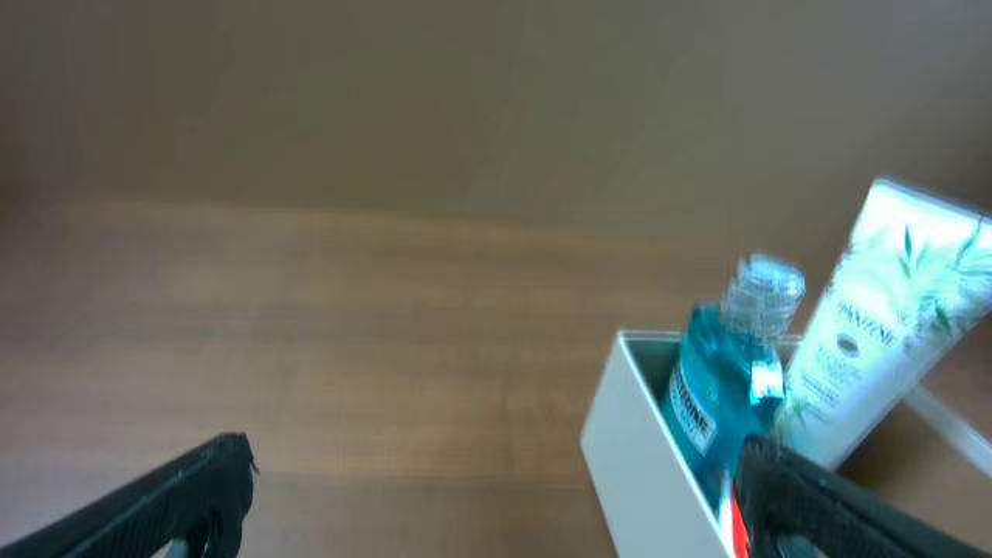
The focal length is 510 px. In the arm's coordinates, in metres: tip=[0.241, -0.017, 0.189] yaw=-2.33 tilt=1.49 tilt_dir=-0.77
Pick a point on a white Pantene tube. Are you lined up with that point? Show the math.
White Pantene tube: pixel (907, 295)
Spot straight below the gripper: below the picture
Error right in the picture ≈ 0.225 m
Error up in the picture ≈ 0.155 m
Picture right, in the arm's axes = (cos(yaw), sin(yaw)) = (cos(-2.33), sin(-2.33)) = (-0.688, -0.725)
Picture up, in the arm's axes = (-sin(yaw), cos(yaw)) = (0.725, -0.688)
Move = error right × picture right + error up × picture up = 0.225 × (-0.688, -0.725) + 0.155 × (0.725, -0.688) = (-0.042, -0.270) m
Goal = tip + move = (0.241, -0.017) + (-0.042, -0.270) = (0.199, -0.287) m
Distance to move = √((-0.042)² + (-0.270)²) = 0.273 m
Lined up (within 0.02 m)? 0.273 ≥ 0.02, so no
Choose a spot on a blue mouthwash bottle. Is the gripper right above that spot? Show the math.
Blue mouthwash bottle: pixel (721, 397)
Spot straight below the gripper: below the picture
Error right in the picture ≈ 0.131 m
Error up in the picture ≈ 0.125 m
Picture right, in the arm's axes = (cos(yaw), sin(yaw)) = (cos(-2.33), sin(-2.33)) = (-0.688, -0.725)
Picture up, in the arm's axes = (-sin(yaw), cos(yaw)) = (0.725, -0.688)
Move = error right × picture right + error up × picture up = 0.131 × (-0.688, -0.725) + 0.125 × (0.725, -0.688) = (0.000, -0.181) m
Goal = tip + move = (0.241, -0.017) + (0.000, -0.181) = (0.241, -0.198) m
Distance to move = √(0.000² + (-0.181)²) = 0.181 m
Lined up (within 0.02 m)? 0.181 ≥ 0.02, so no
